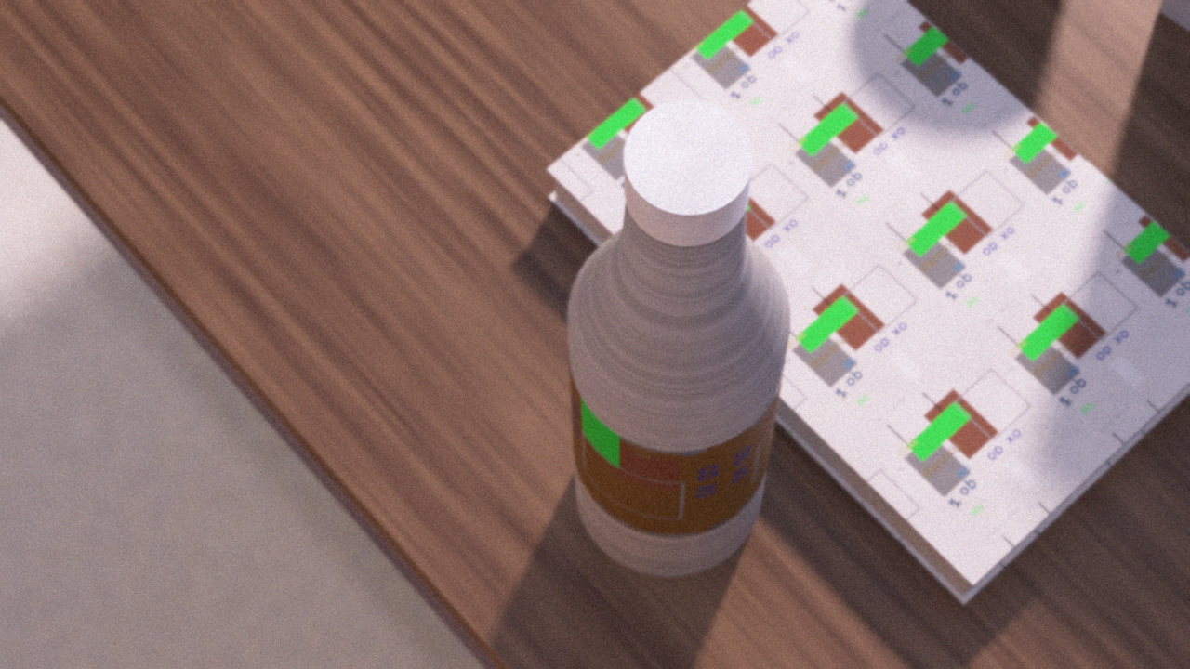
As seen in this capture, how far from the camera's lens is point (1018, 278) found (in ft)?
2.50

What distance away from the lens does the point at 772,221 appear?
770 millimetres

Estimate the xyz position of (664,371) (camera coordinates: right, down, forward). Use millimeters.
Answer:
(18, 9, 604)

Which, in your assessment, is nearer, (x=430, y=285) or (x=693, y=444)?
(x=693, y=444)

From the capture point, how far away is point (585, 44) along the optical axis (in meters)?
0.82

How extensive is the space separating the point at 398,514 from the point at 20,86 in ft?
0.68

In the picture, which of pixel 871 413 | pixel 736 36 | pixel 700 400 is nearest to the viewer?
pixel 700 400

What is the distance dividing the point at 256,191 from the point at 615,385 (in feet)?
0.75

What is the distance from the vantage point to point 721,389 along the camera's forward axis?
2.007 feet

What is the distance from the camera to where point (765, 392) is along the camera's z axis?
0.63 m

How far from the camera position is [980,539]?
2.383 feet

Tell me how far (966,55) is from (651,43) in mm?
109

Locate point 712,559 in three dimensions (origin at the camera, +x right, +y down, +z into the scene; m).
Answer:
(0.037, 0.071, 0.739)

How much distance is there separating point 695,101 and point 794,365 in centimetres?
21.4

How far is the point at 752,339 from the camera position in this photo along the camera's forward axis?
60.7cm

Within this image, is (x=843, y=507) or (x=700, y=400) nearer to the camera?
(x=700, y=400)

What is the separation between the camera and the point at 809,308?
2.485 feet

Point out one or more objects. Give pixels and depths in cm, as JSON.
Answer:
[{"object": "bottle", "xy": [677, 351], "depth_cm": 59.8}]
